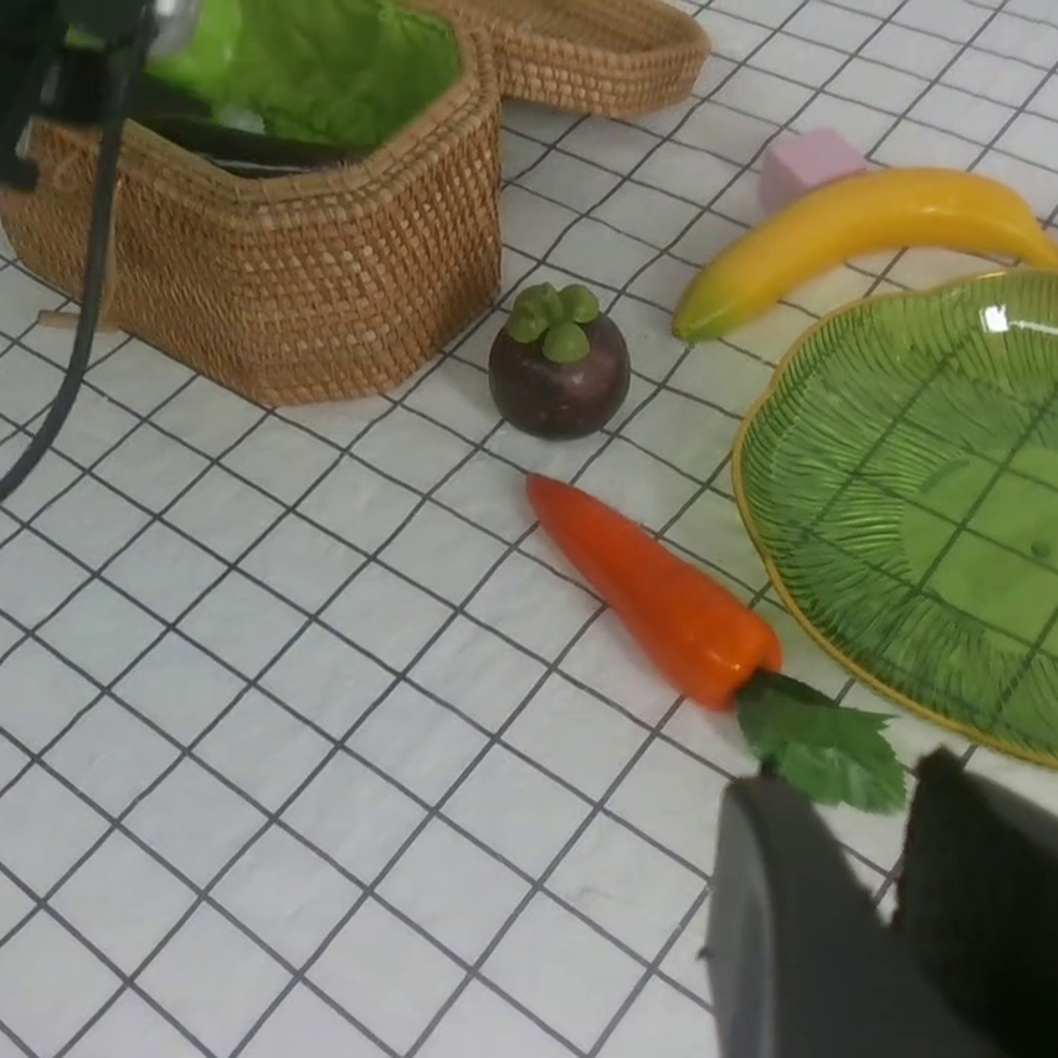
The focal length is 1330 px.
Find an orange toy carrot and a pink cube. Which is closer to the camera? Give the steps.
Orange toy carrot: pixel (706, 637), depth ≈ 50.4 cm
Pink cube: pixel (810, 159), depth ≈ 66.5 cm
Depths: 50.4 < 66.5
Answer: orange toy carrot
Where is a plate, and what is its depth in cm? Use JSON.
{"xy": [992, 438], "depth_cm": 58.9}
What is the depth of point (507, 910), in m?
0.486
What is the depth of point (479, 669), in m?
0.548
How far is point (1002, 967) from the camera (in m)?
0.090
